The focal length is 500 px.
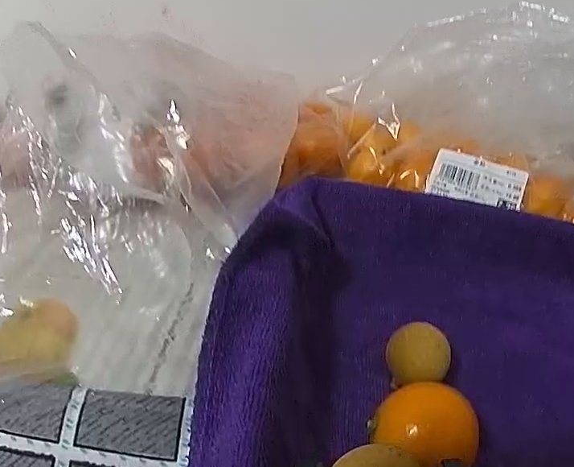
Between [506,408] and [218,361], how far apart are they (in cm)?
10.9

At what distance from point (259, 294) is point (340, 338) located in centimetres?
4.7

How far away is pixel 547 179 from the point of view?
283mm

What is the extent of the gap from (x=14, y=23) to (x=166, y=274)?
34.7cm

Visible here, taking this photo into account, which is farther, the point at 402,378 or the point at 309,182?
the point at 309,182

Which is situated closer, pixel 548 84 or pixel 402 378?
pixel 402 378

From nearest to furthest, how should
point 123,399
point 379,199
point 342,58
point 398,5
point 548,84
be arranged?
1. point 123,399
2. point 379,199
3. point 548,84
4. point 398,5
5. point 342,58

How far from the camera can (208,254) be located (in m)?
0.23

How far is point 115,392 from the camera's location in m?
0.16

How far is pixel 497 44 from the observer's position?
288 mm

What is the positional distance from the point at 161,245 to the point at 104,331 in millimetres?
47

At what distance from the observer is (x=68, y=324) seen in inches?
7.87

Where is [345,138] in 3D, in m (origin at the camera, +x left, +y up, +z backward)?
(-0.035, 0.061, -0.311)

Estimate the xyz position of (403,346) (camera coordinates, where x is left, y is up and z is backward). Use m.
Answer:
(-0.041, -0.040, -0.169)

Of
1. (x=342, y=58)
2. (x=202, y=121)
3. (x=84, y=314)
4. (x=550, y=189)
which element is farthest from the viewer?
(x=342, y=58)

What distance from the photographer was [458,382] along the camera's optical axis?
177 millimetres

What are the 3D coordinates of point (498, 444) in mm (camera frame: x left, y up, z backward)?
(-74, -73, -152)

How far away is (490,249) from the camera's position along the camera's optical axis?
9.13 inches

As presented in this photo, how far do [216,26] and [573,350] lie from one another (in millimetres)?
338

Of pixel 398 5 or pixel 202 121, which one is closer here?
pixel 202 121

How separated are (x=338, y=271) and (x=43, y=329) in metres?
0.13

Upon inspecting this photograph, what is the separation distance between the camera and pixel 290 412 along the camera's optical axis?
0.14 m

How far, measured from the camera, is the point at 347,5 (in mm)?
346
